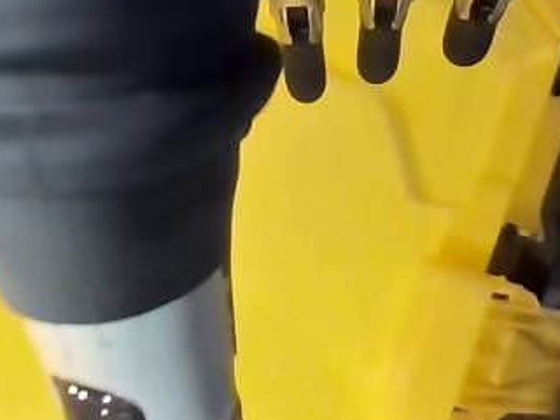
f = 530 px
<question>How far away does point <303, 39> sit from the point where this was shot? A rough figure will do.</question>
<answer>I'd say 15 centimeters.</answer>
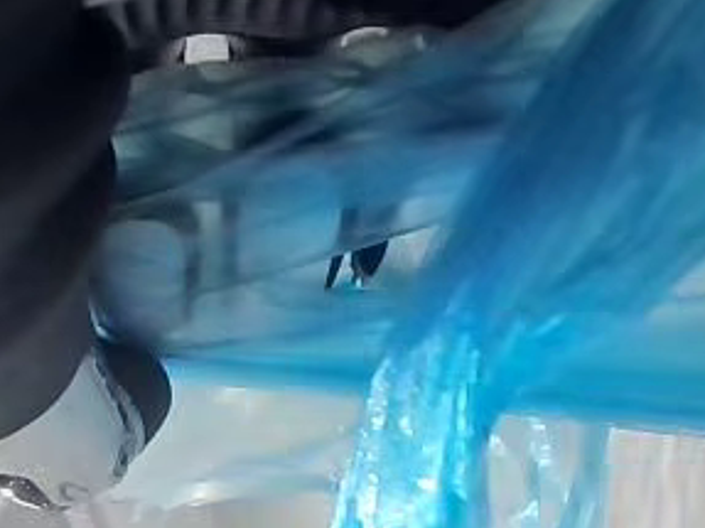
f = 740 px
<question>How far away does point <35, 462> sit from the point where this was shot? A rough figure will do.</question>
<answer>I'd say 8 centimeters.</answer>
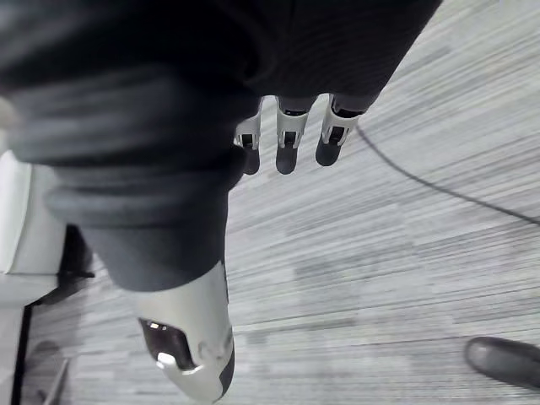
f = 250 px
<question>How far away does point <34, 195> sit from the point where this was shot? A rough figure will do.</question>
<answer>I'd say 109 centimeters.</answer>
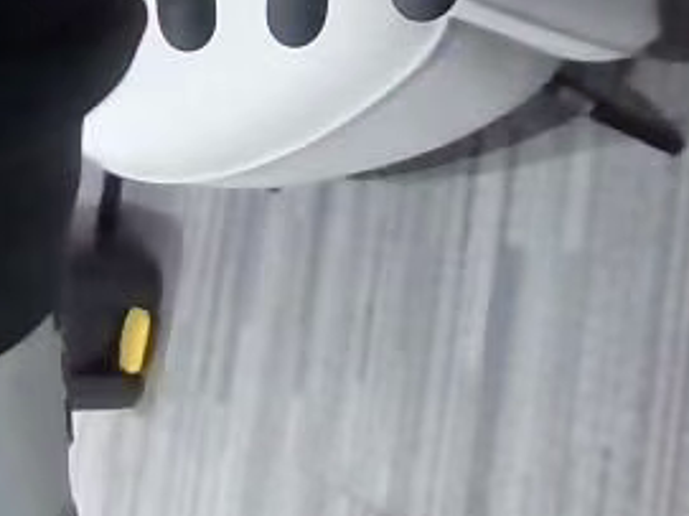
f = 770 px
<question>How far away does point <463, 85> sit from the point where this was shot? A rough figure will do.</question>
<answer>I'd say 60 centimeters.</answer>
